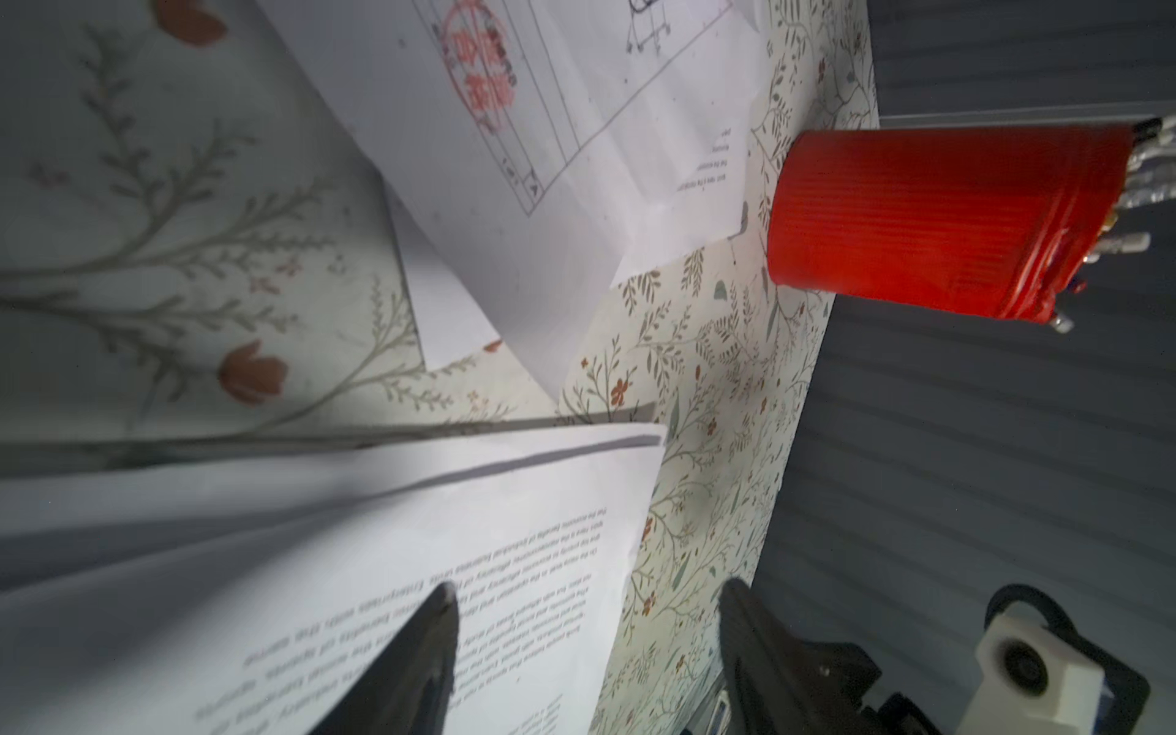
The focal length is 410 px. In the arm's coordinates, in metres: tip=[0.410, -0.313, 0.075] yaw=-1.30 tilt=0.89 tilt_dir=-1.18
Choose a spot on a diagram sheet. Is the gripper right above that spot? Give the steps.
Diagram sheet: at (533, 116)
Going straight down, the gripper lands at: (454, 509)
Offset right in the picture ≈ 0.040 m
Offset up in the picture ≈ 0.101 m
Picture right, in the arm's axes = (cos(yaw), sin(yaw)) = (cos(-1.30), sin(-1.30)) = (0.267, -0.964)
Picture up, in the arm's axes = (-sin(yaw), cos(yaw)) = (0.964, 0.267)
Move = offset right × picture right + offset up × picture up = 0.040 × (0.267, -0.964) + 0.101 × (0.964, 0.267) = (0.108, -0.012) m
Target = tip + move = (0.410, -0.313) + (0.108, -0.012) = (0.518, -0.325) m
Distance to move = √(0.108² + (-0.012)²) = 0.109 m
Lined up (within 0.02 m)? 0.109 ≥ 0.02, so no
